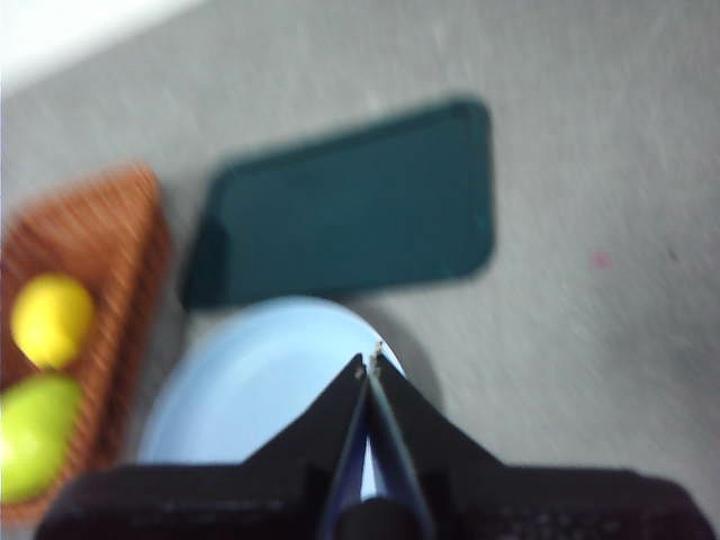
Prompt: How far ahead of the fingertips is the green fruit at <41, 404>, measured along the gripper's pointing direction?
1. 31.5 centimetres
2. 19.1 centimetres
Response: 2. 19.1 centimetres

Prompt: How far ahead of the fingertips is the lemon at <53, 309>, measured along the gripper's pointing direction?
1. 102.3 centimetres
2. 15.0 centimetres
3. 54.0 centimetres
4. 28.5 centimetres
Response: 4. 28.5 centimetres

Prompt: How far ahead of the fingertips is the blue plate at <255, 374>, measured along the gripper's pointing direction?
1. 45.3 centimetres
2. 10.6 centimetres
3. 93.6 centimetres
4. 21.9 centimetres
Response: 4. 21.9 centimetres

Prompt: How far is the blue plate laterally from where the fingertips are?
1. left 8.4 centimetres
2. right 8.4 centimetres
Response: 1. left 8.4 centimetres

Prompt: Could you tell me the side and height adjustment to line the gripper up with the green fruit at <41, 404>?
1. left 22.8 centimetres / up 14.3 centimetres
2. right 22.8 centimetres / down 14.3 centimetres
3. right 22.8 centimetres / up 14.3 centimetres
4. left 22.8 centimetres / down 14.3 centimetres
Response: 4. left 22.8 centimetres / down 14.3 centimetres

Prompt: how much to nudge the hand left or right for the lemon at <53, 309>
1. left 26.7 centimetres
2. right 26.7 centimetres
Response: 1. left 26.7 centimetres

